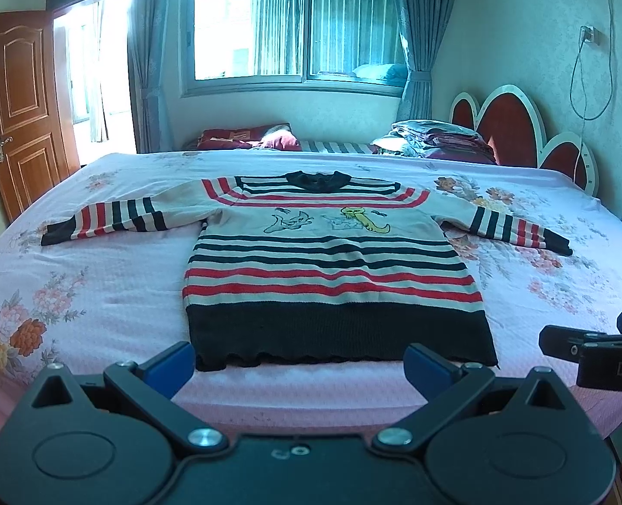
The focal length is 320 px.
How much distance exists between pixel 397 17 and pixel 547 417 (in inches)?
103.64

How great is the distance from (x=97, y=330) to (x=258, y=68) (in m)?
2.33

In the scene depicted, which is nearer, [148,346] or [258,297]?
[148,346]

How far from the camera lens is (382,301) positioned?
1.339 feet

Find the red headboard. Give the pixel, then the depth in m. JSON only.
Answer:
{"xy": [512, 122], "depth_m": 1.495}

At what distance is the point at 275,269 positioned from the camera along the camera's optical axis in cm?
46.0

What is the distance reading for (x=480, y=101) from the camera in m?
1.87

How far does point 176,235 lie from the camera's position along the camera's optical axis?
535 mm

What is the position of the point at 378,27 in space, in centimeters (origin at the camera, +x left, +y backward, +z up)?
(-51.3, -194.4, 168.8)

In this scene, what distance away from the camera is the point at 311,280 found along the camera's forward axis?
0.44 m

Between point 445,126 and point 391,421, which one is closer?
point 391,421

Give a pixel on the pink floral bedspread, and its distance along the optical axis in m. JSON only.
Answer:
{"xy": [92, 295], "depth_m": 0.384}

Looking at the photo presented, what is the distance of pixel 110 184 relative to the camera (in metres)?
0.71

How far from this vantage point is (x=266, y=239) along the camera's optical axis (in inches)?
20.90

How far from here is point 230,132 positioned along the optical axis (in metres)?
2.06

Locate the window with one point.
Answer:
(295, 32)

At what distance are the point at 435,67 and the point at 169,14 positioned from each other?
1.96 meters

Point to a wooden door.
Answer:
(19, 109)

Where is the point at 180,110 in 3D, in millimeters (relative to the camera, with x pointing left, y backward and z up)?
(942, -2056, 1052)

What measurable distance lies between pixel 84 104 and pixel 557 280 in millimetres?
4898
